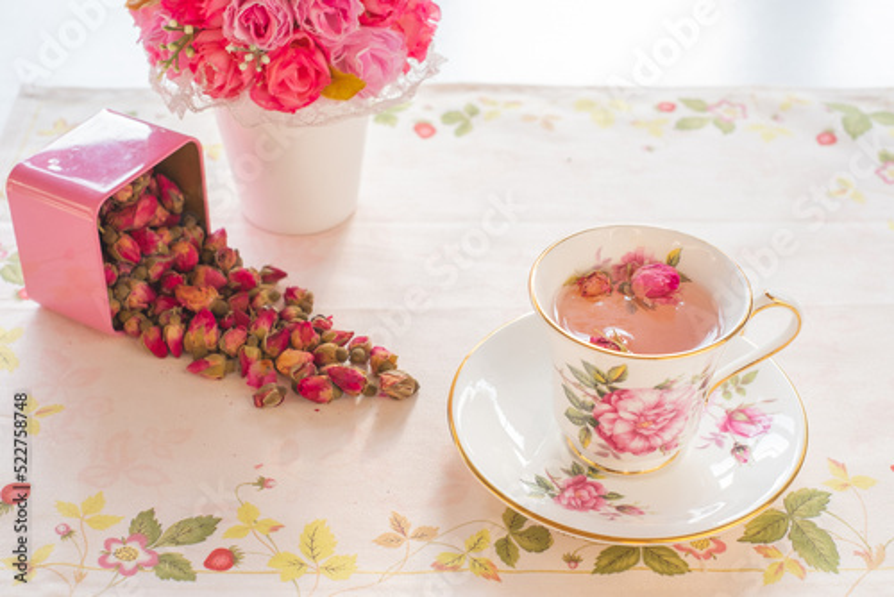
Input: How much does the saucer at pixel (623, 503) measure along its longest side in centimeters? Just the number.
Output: 14
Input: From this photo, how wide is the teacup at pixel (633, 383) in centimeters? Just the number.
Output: 8
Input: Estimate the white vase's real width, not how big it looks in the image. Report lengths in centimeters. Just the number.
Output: 6
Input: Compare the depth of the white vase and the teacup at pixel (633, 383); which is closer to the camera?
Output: teacup
